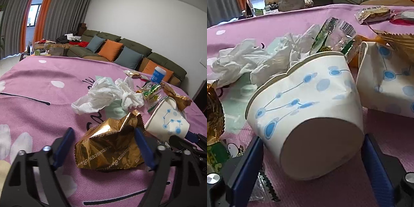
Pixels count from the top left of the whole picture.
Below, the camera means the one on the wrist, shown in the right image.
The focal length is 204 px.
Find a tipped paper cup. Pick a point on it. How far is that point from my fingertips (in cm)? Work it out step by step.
Where the fingertips would meet: at (312, 147), depth ≈ 12.9 cm
Tipped paper cup: at (310, 105), depth ≈ 10.2 cm
Ahead = object depth - fingertip depth = 10.2 - 12.9 = -2.7 cm
Right of the fingertips ≈ -0.1 cm
Down from the fingertips ≈ -3.0 cm
Total distance = √(ahead² + right² + down²) = √((-2.7)² + (-0.1)² + (-3.0)²) = 4.0 cm
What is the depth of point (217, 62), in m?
0.224
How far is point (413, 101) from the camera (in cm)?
11.9
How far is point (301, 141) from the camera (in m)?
0.095
